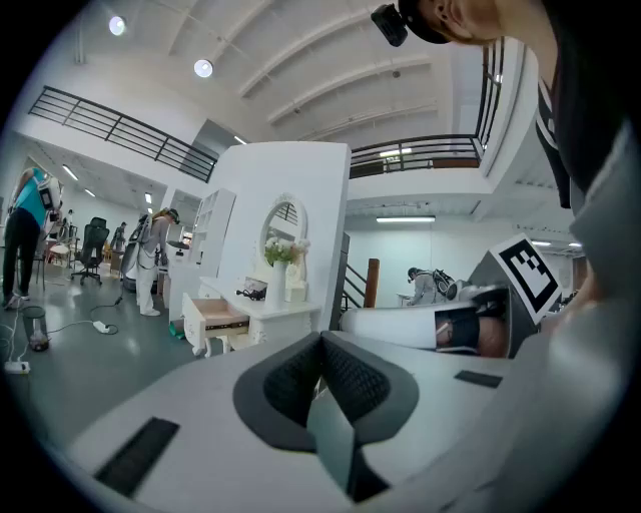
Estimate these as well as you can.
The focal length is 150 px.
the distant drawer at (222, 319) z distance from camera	0.57 meters
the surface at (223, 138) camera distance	3.61 meters
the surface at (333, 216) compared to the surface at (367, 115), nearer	the surface at (333, 216)
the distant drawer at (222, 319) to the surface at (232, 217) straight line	1.70 meters
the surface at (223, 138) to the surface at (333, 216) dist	5.24 meters
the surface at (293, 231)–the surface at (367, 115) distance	5.03 meters
